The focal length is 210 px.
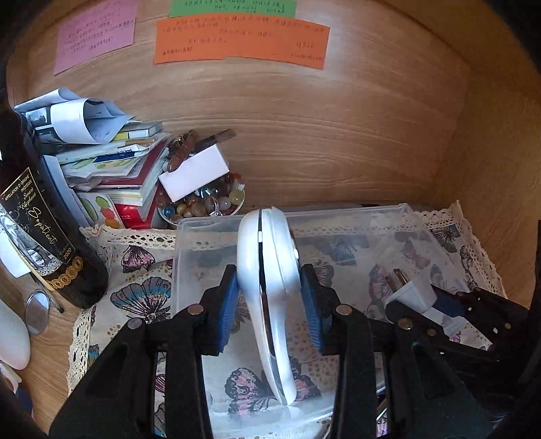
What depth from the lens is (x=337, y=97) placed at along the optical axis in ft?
0.767

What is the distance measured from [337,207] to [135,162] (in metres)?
0.313

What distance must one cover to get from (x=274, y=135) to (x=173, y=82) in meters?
0.151

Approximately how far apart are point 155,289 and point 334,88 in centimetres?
31.6

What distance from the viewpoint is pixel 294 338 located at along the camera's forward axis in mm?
166

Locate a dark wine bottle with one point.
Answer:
(37, 230)

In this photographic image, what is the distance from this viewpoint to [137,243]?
0.193 m

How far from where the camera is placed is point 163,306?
0.167 meters

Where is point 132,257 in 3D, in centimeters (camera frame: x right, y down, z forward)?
(-15.0, 4.3, 18.8)

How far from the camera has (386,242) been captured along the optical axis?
0.268 metres

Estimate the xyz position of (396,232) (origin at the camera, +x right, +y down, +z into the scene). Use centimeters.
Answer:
(19.7, 2.2, 28.4)

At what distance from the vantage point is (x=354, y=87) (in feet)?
0.736

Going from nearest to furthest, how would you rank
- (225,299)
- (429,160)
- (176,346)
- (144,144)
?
(176,346)
(225,299)
(144,144)
(429,160)

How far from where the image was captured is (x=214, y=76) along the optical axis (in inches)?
7.74

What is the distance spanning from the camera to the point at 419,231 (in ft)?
0.952

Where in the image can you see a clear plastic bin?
(338,216)

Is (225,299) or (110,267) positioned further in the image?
(110,267)

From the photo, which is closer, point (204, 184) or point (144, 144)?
point (144, 144)

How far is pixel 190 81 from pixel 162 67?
43 mm
